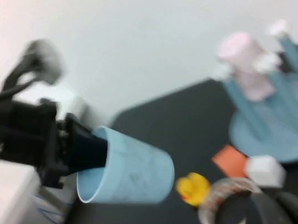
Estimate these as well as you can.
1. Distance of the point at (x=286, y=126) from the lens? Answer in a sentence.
The point at (x=286, y=126) has a depth from the camera of 430 millimeters.
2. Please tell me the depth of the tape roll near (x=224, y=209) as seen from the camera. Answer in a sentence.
In this image, the depth of the tape roll near (x=224, y=209) is roughly 409 millimeters.
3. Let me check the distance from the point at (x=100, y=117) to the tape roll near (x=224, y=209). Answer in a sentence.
A straight line from the point at (x=100, y=117) to the tape roll near (x=224, y=209) would be 579 millimeters long.
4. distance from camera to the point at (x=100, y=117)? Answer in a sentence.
The camera is separated from the point at (x=100, y=117) by 933 millimeters.
